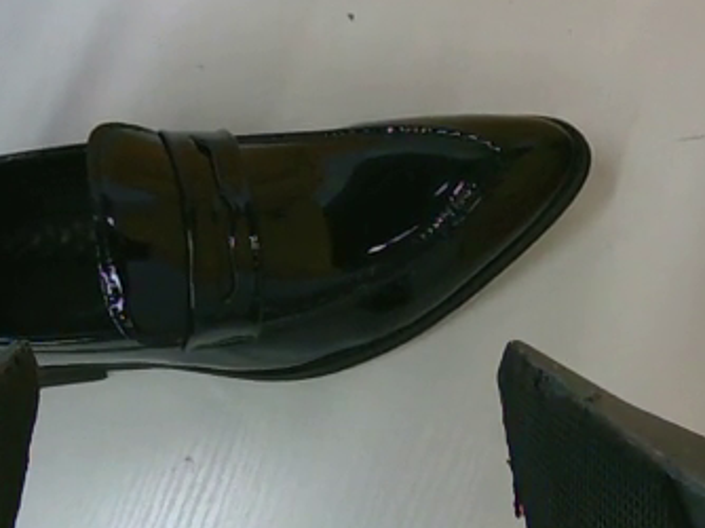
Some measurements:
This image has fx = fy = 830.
**How far left or right of the fingertips is the glossy black shoe at (275, 254)?**
0.3 cm right

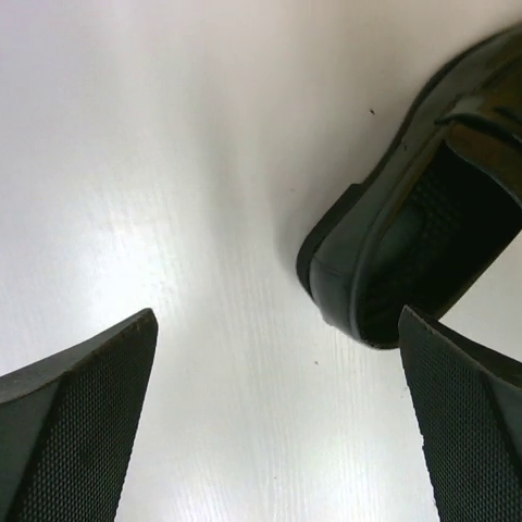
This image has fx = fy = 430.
**How far left or right of the fingertips is the glossy black shoe at (488, 138)?**
12.0 cm right

